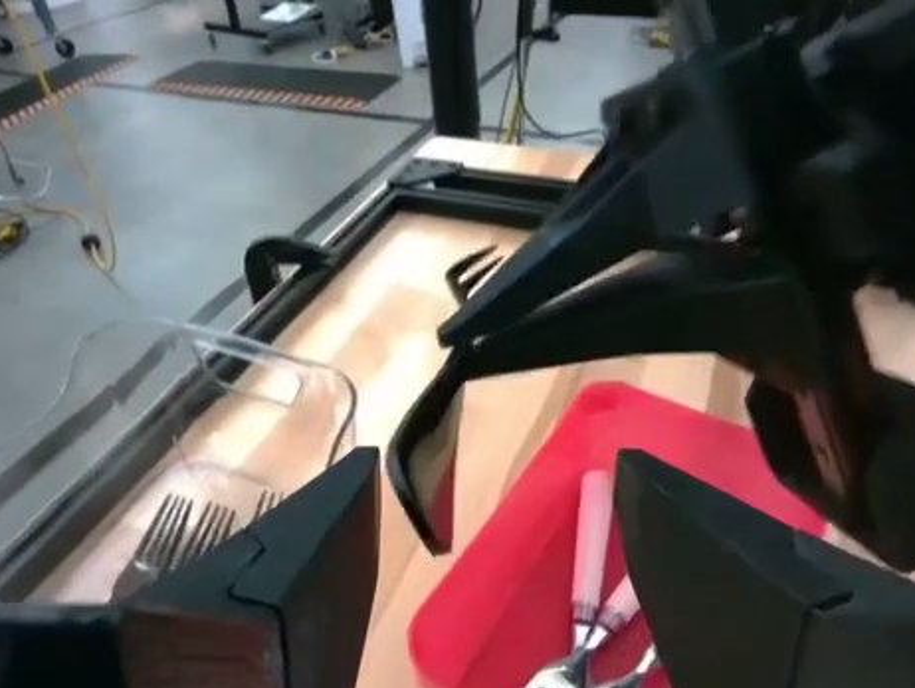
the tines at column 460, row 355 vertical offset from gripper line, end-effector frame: up by 0.2 inches
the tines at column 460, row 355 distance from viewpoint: 6.0 inches
